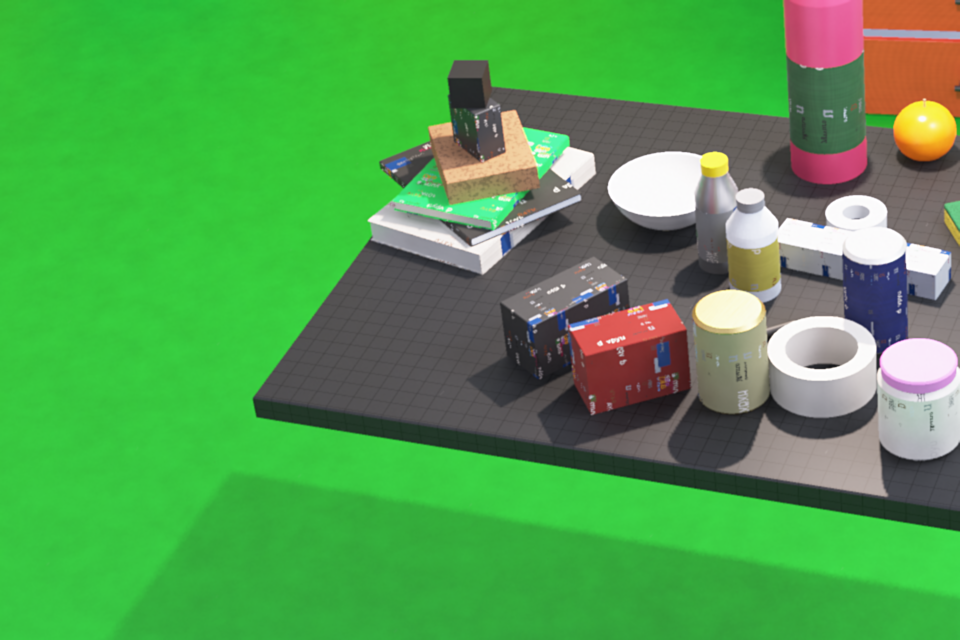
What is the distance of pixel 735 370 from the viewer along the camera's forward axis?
2569 millimetres

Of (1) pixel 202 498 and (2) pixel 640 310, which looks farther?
(1) pixel 202 498

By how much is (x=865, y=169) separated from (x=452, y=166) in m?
0.48

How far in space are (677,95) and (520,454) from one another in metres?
2.17

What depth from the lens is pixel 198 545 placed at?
378.4 cm

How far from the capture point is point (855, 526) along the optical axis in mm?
3652

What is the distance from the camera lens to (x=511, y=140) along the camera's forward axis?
2.94 meters

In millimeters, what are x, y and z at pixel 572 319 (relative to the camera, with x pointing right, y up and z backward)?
(98, 1, -2682)

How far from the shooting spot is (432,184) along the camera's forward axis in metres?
2.94

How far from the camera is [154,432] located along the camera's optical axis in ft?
13.21

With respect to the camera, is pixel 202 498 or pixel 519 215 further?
pixel 202 498

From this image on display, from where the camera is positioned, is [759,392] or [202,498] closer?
[759,392]

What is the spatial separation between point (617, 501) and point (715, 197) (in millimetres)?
1078

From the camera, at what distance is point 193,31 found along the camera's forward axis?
201.33 inches

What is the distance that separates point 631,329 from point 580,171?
0.41 metres

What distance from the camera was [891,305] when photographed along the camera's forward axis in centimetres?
262.5

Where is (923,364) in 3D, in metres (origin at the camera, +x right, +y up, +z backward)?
(0.434, -0.044, -2.477)
